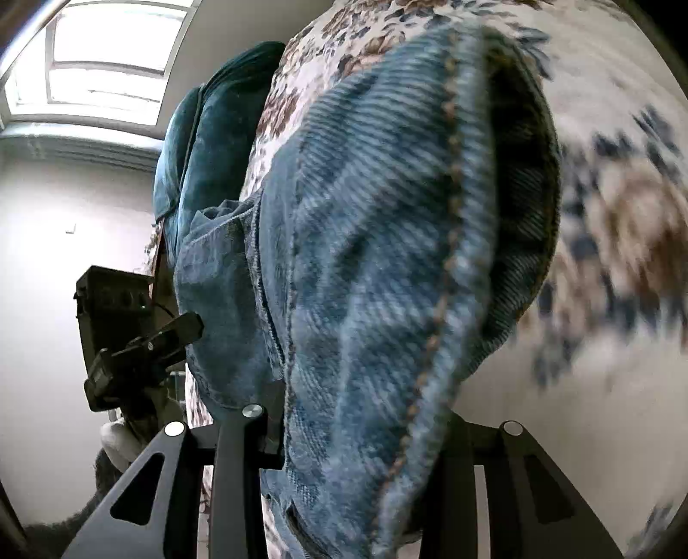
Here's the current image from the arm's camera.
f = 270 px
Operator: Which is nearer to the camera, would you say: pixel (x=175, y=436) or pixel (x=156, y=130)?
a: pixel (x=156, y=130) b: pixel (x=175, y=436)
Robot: b: pixel (x=175, y=436)
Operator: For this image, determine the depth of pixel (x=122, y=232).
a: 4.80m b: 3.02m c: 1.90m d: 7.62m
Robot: c: 1.90m
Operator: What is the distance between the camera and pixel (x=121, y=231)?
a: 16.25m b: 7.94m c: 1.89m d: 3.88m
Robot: c: 1.89m
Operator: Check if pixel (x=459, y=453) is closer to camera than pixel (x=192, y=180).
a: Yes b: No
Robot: a: Yes
